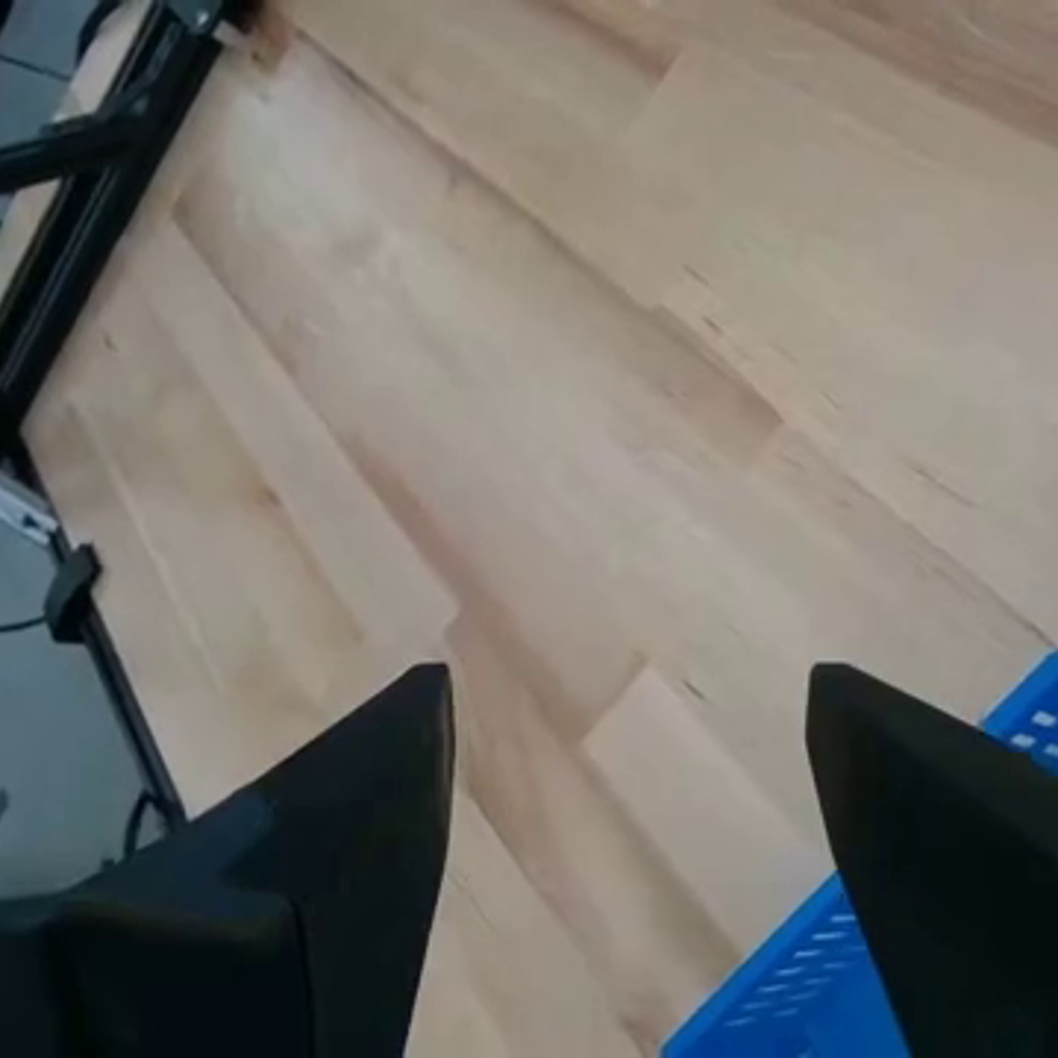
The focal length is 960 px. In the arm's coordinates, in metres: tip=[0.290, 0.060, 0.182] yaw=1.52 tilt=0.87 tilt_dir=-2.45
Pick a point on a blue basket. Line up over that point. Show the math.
Blue basket: at (800, 1009)
Where the gripper would land: (1044, 736)
Gap right in the image ≈ -0.070 m
Gap up in the image ≈ -0.077 m
Image right, in the arm's axes = (cos(yaw), sin(yaw)) = (cos(1.52), sin(1.52)) = (0.051, 0.999)
Image up, in the arm's axes = (-sin(yaw), cos(yaw)) = (-0.999, 0.051)
Move = gap right · image right + gap up · image up = -0.070 · (0.051, 0.999) + (-0.077) · (-0.999, 0.051) = (0.073, -0.074) m
New position = tip + move = (0.290, 0.060) + (0.073, -0.074) = (0.363, -0.014) m
Length of the move = √(0.073² + (-0.074)²) = 0.104 m
Lined up before moving (within 0.02 m)? 0.104 ≥ 0.02, so no
